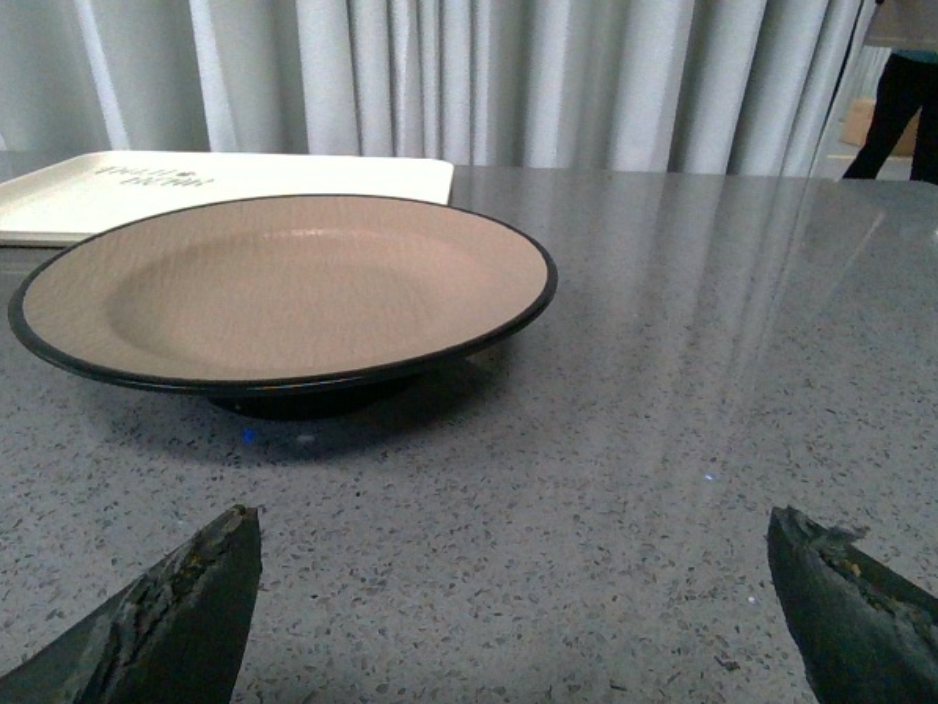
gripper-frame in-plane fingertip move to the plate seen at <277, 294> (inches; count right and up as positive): [-4, -2]
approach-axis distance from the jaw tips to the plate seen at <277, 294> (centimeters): 22
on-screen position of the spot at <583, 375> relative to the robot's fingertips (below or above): above
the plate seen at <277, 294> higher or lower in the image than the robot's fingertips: higher
